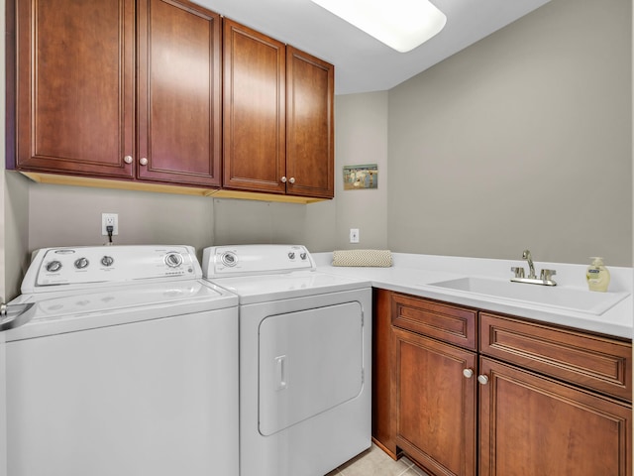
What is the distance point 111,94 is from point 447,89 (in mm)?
1931

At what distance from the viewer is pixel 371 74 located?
2.15 metres

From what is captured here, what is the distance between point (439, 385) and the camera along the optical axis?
51.6 inches

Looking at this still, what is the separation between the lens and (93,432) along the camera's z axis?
92 centimetres

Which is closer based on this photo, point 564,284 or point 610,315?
point 610,315

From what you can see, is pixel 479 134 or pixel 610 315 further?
pixel 479 134

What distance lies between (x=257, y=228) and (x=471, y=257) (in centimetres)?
141

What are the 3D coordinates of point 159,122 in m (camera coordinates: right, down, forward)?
(-0.75, -0.55, 1.42)

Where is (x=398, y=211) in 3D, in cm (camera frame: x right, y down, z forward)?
(64, -20, 231)

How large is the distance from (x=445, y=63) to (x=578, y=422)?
204cm

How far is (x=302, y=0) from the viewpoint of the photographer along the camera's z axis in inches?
58.9

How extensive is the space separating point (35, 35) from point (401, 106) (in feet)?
6.87

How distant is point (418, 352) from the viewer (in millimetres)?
1398

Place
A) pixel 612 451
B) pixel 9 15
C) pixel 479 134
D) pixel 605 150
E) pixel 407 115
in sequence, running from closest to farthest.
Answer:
pixel 612 451 → pixel 9 15 → pixel 605 150 → pixel 479 134 → pixel 407 115

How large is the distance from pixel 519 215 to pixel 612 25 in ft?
2.95

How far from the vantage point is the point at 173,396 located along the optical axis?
1.04 meters

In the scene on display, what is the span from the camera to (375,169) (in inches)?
94.9

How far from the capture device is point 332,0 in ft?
4.73

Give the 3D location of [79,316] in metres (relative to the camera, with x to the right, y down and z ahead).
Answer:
(-0.72, 0.24, 0.90)

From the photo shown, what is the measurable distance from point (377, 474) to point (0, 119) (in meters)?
2.15

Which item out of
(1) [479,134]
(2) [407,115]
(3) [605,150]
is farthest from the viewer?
(2) [407,115]

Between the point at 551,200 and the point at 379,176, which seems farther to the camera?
the point at 379,176

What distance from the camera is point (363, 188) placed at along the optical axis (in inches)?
95.3
